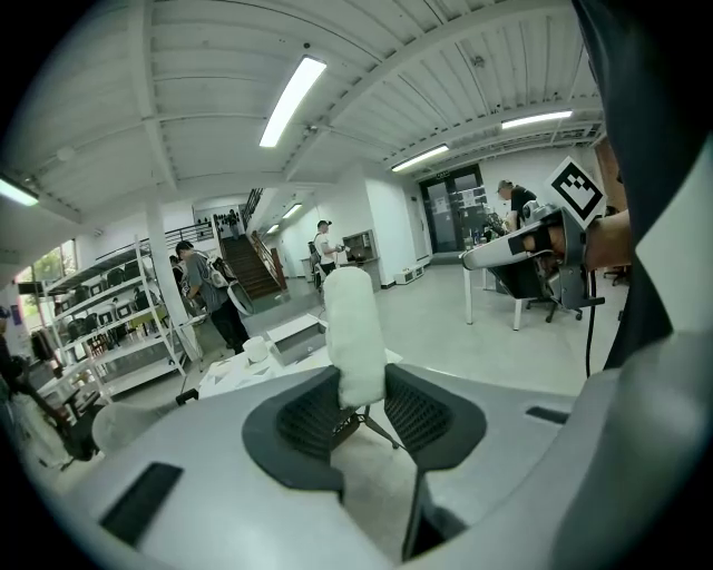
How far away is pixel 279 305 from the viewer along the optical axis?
3.145 metres

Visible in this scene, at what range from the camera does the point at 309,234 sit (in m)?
5.150

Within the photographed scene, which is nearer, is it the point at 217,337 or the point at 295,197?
the point at 217,337

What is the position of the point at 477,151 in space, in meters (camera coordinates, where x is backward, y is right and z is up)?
(-3.043, 2.965, 3.293)

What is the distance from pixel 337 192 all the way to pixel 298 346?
4029 millimetres

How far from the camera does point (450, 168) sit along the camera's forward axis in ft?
12.765

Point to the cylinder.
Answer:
[354,331]

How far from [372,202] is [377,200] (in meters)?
0.165

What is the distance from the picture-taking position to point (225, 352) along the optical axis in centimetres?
210.4

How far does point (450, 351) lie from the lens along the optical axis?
1.358m

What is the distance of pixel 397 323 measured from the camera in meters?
2.098

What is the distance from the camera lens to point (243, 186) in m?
2.486

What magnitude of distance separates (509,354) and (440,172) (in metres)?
4.620

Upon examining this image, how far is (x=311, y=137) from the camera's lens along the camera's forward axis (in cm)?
202.1

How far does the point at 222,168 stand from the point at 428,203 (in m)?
5.420

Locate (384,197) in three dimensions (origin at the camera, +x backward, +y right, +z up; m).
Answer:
(-3.627, 0.603, 1.985)

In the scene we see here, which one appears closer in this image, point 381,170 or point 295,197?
point 381,170

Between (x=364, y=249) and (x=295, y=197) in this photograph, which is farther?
(x=295, y=197)
